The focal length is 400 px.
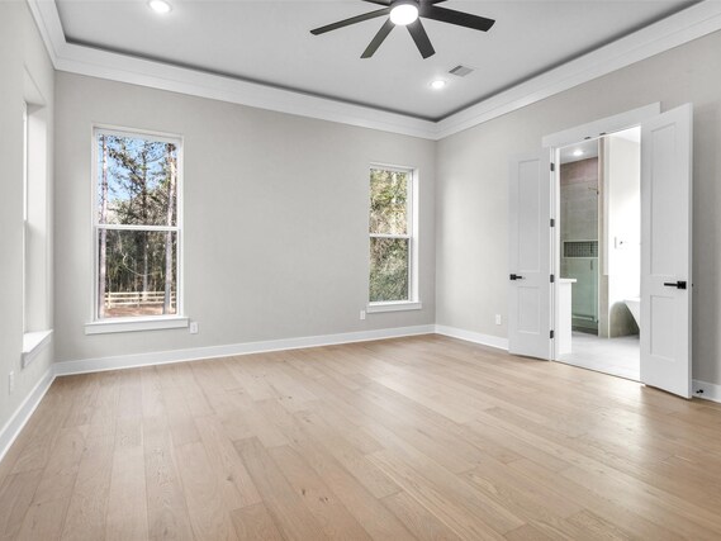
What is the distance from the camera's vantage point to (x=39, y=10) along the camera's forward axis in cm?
288

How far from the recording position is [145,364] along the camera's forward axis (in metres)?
3.95

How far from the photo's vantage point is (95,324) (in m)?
3.71

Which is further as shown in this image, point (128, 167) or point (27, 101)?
point (128, 167)

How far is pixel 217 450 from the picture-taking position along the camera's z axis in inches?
88.8

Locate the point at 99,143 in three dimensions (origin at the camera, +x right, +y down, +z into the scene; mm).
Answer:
(-2562, -1243, 3852)

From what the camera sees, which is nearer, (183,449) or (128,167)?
(183,449)

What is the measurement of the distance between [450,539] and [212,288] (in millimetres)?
3446

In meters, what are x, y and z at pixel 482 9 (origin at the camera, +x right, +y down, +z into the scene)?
(0.96, -2.07, 3.23)

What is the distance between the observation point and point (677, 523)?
169cm

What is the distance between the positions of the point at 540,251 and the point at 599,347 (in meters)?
1.73

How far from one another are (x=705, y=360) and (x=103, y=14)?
5521mm

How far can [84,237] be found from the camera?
3.68 metres

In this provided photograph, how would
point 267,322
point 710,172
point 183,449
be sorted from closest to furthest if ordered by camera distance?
1. point 183,449
2. point 710,172
3. point 267,322

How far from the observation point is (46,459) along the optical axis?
6.93 ft

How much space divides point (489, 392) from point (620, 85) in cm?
303

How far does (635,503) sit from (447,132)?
4889 mm

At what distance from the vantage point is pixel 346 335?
5.18m

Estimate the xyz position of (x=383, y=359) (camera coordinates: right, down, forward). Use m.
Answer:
(0.24, 0.96, 4.38)

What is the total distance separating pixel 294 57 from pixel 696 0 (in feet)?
10.8

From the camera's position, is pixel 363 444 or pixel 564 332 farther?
pixel 564 332

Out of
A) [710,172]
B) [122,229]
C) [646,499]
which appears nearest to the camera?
[646,499]

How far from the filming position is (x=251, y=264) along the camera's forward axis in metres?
4.50
